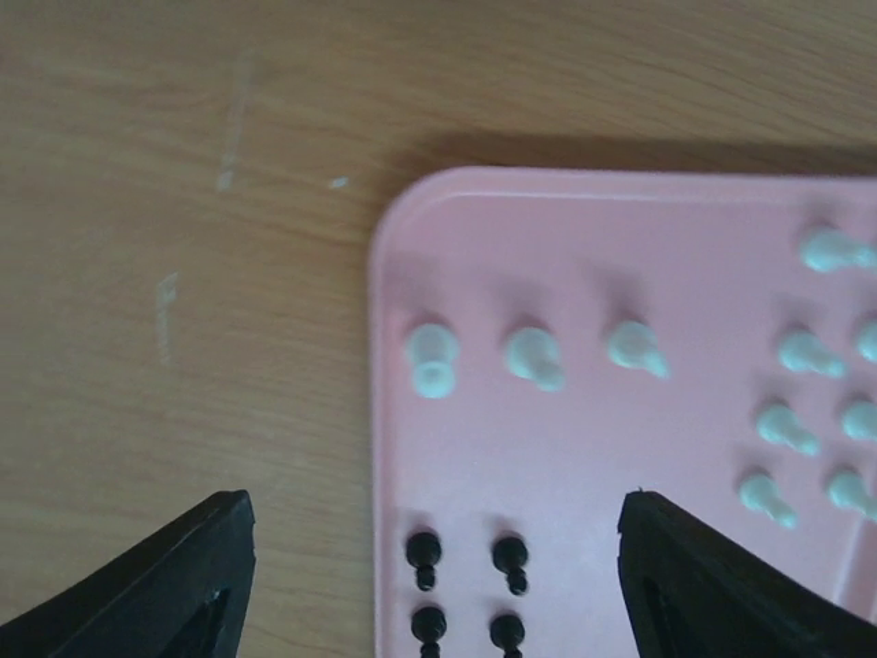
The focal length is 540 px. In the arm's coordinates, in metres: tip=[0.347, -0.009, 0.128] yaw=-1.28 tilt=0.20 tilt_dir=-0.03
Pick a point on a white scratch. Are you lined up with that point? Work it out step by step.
White scratch: pixel (244, 62)
Where the gripper would land: (422, 384)
Gap right in the picture ≈ -0.057 m
Gap up in the picture ≈ 0.102 m
Picture right, in the arm's axes = (cos(yaw), sin(yaw)) = (cos(-1.28), sin(-1.28)) = (0.287, -0.958)
Picture up, in the arm's axes = (-sin(yaw), cos(yaw)) = (0.958, 0.287)
Move = gap right * picture right + gap up * picture up = -0.057 * (0.287, -0.958) + 0.102 * (0.958, 0.287) = (0.081, 0.084) m
Target = tip + move = (0.347, -0.009) + (0.081, 0.084) = (0.428, 0.075) m
Distance to move = sqrt(0.081^2 + 0.084^2) = 0.117 m
Lined up (within 0.02 m)? 0.117 >= 0.02, so no
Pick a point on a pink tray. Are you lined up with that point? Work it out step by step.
Pink tray: pixel (485, 252)
Where the gripper would land: (422, 384)
Gap right in the picture ≈ 0.026 m
Gap up in the picture ≈ 0.037 m
Picture right, in the arm's axes = (cos(yaw), sin(yaw)) = (cos(-1.28), sin(-1.28)) = (0.287, -0.958)
Picture up, in the arm's axes = (-sin(yaw), cos(yaw)) = (0.958, 0.287)
Move = gap right * picture right + gap up * picture up = 0.026 * (0.287, -0.958) + 0.037 * (0.958, 0.287) = (0.043, -0.014) m
Target = tip + move = (0.347, -0.009) + (0.043, -0.014) = (0.390, -0.023) m
Distance to move = sqrt(0.043^2 + (-0.014)^2) = 0.045 m
Lined up (within 0.02 m)? 0.045 >= 0.02, so no
